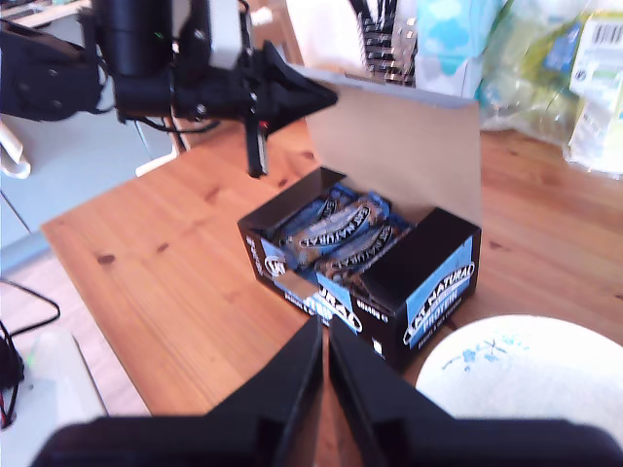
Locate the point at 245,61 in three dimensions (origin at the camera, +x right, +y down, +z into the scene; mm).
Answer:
(-64, -155, 392)

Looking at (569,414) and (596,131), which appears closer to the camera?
(569,414)

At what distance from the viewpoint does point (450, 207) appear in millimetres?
450

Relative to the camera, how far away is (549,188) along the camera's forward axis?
1.952ft

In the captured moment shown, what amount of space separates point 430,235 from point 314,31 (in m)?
0.76

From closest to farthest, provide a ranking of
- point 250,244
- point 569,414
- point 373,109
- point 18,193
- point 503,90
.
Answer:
point 569,414, point 373,109, point 250,244, point 503,90, point 18,193

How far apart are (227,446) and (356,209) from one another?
45.3 centimetres

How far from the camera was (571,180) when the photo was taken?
0.60 m

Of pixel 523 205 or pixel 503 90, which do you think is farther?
pixel 503 90

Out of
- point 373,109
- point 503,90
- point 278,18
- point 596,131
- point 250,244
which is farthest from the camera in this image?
point 278,18

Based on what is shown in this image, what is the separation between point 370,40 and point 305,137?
9.15 inches

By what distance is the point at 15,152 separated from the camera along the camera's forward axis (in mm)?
1818

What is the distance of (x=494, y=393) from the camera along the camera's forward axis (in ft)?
1.25

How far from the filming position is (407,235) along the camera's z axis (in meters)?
0.43

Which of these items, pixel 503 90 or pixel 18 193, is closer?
pixel 503 90

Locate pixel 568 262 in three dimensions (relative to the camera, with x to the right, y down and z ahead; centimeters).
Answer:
(27.7, 2.9, 49.1)

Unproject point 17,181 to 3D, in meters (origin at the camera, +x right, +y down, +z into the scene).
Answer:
(-1.333, -0.242, 1.957)

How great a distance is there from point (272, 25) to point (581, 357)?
0.91 m

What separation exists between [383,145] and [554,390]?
271 millimetres

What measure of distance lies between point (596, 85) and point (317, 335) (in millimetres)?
565

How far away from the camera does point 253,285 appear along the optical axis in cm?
55.7

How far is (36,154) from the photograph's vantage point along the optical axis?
1949 millimetres

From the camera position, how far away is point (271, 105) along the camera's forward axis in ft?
1.28
